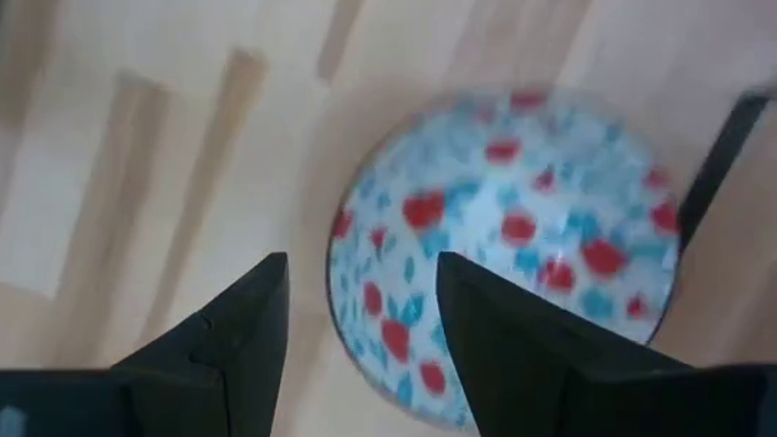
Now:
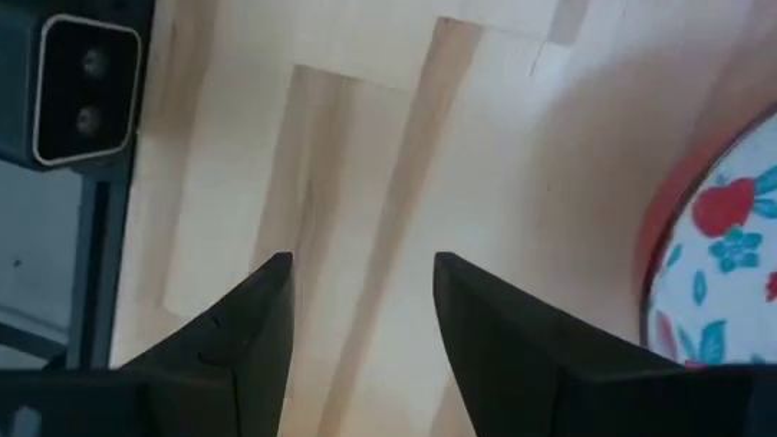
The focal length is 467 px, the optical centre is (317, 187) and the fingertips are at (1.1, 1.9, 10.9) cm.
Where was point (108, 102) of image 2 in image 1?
out of view
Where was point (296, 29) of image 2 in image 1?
[122, 39]
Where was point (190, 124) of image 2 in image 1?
[24, 109]
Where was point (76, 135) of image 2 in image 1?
out of view
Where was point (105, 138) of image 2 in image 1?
out of view
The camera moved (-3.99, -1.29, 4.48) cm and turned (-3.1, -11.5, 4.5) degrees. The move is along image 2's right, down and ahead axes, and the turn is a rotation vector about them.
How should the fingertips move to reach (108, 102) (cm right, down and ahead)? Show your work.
In image 1: out of view, so can't triangulate
Estimated depth ≈ 14.9 cm
Right of the camera = (x - centre x) * depth / focal length = (108 - 317) * 14.9 / 467 = -6.7 cm
Down from the camera = (y - centre y) * depth / focal length = (102 - 187) * 14.9 / 467 = -2.7 cm
From the fingertips = (right, down, depth) - fingertips = (-6.7, -2.7, 14.9) - (1.1, 1.9, 10.9) = (-7.8, -4.6, 4.0) cm
Between the fingers? no
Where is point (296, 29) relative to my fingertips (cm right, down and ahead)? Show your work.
In image 1: (122, 39)
Lens distortion: small
Without the rotation = (122, 39) rotated by (3.1, 11.5, -4.5) degrees = (211, 32)
Disparity in x = 211 - 296 = -85 px
Pixels from centre = 211 - 317 = -106 px
Depth = (focal length * move right - pixels from centre * move ahead) / disparity = (467 * (-3.99) - (-106) * 4.48) / (-85) = (-1863.33 - (-474.88)) / (-85) = -1388.45 / (-85) = 16.3 cm
Right of the camera = (x - centre x) * depth / focal length = (296 - 317) * 16.3 / 467 = -0.7 cm
Down from the camera = (y - centre y) * depth / focal length = (29 - 187) * 16.3 / 467 = -5.5 cm
From the fingertips = (right, down, depth) - fingertips = (-0.7, -5.5, 16.3) - (1.1, 1.9, 10.9) = (-1.8, -7.4, 5.4) cm
Between the fingers? no
